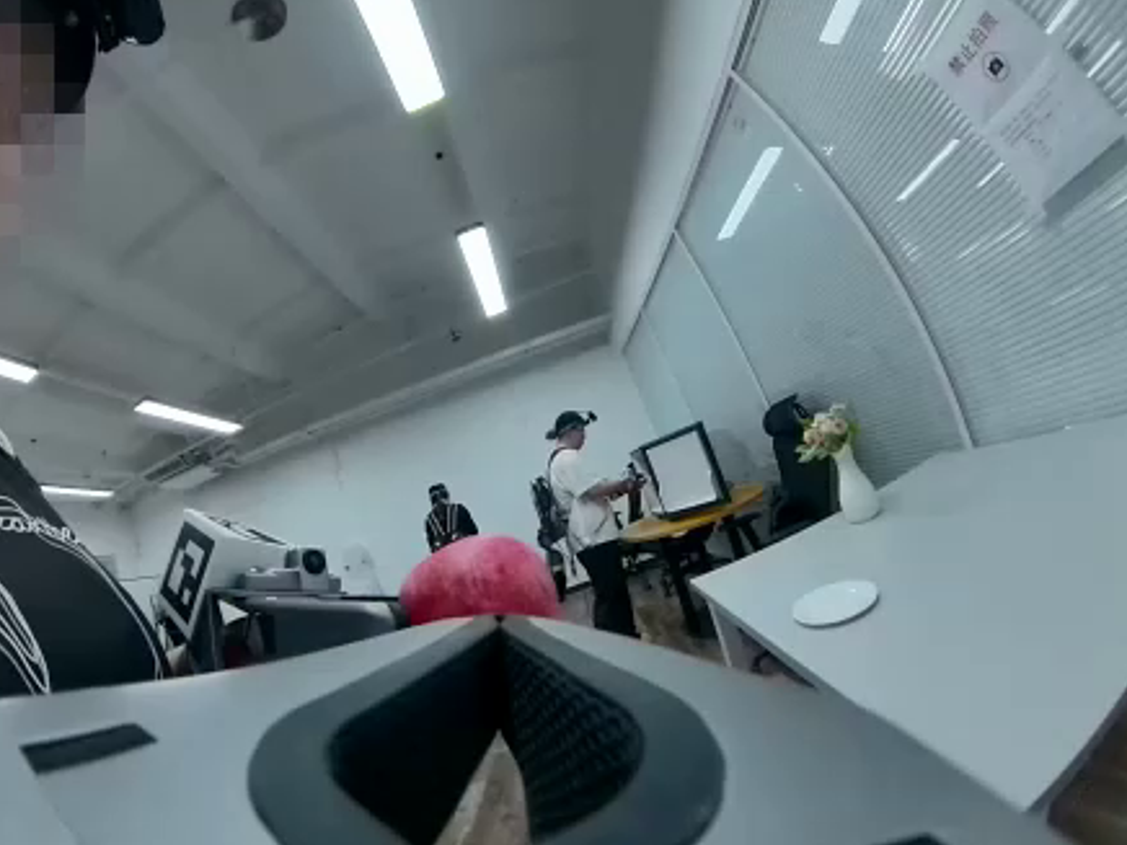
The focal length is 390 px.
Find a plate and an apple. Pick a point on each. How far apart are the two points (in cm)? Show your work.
Plate: pixel (831, 600), depth ~ 55.2 cm
Apple: pixel (479, 585), depth ~ 15.0 cm
Difference across the image ~ 64.2 cm
Depth difference = 55.2 - 15.0 = 40.2 cm
Distance = sqrt(difference across the image**2 + depth difference**2) = sqrt(64.2**2 + 40.2**2) = 75.7 cm
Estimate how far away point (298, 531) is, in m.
4.71
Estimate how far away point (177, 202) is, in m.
2.10
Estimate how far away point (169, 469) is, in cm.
441.3
